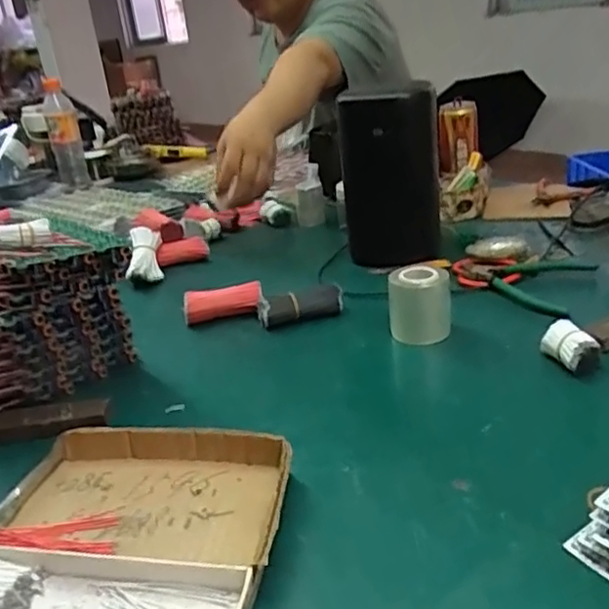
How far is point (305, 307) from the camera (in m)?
0.695
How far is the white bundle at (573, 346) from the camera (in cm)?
56.0
